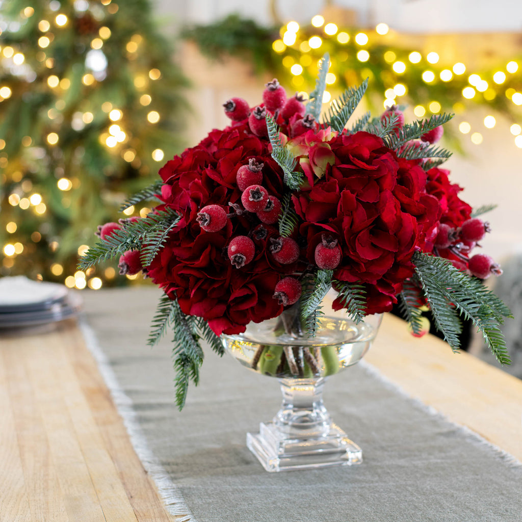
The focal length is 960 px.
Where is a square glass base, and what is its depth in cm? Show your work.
Pixel: (302, 449)
Endpoints: (246, 444), (361, 452)
Size in pixels = √((361 − 246)² + (452 − 444)²) = 115 px
Physical size ≈ 11.7 cm
Depth = focal length × physical size / size in pixels = 960 × 11.7 / 115 = 97.7 cm
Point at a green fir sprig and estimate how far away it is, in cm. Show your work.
Pixel: (463, 301)
Endpoints: (414, 255), (510, 362)
Size in pixels = √((510 − 414)² + (362 − 255)²) = 144 px
Physical size ≈ 12.9 cm
Depth = focal length × physical size / size in pixels = 960 × 12.9 / 144 = 86.0 cm
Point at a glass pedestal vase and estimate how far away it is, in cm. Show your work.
Pixel: (302, 387)
Endpoints: (294, 310), (299, 468)
Size in pixels = √((299 − 294)² + (468 − 310)²) = 158 px
Physical size ≈ 15.7 cm
Depth = focal length × physical size / size in pixels = 960 × 15.7 / 158 = 95.4 cm
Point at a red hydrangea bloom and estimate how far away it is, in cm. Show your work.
Pixel: (203, 249)
Endpoints: (213, 130), (219, 334)
Size in pixels = √((219 − 213)² + (334 − 130)²) = 204 px
Physical size ≈ 18.1 cm
Depth = focal length × physical size / size in pixels = 960 × 18.1 / 204 = 85.2 cm
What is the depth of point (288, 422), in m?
0.990
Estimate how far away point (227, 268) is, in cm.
85.3
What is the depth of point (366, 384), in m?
1.212
